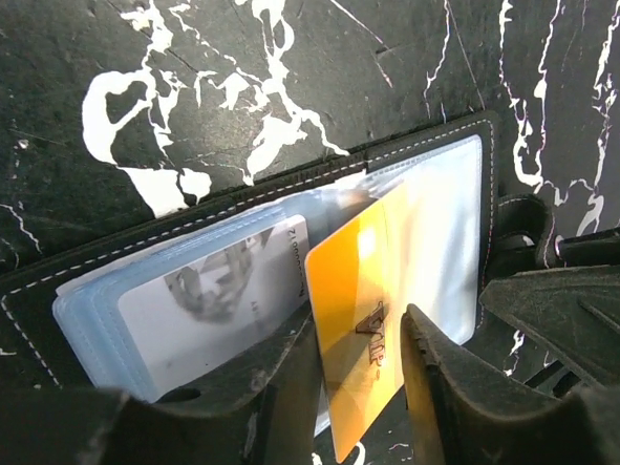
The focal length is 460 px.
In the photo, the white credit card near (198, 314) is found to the left of the gripper.
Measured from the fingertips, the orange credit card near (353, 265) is 2.1 centimeters away.
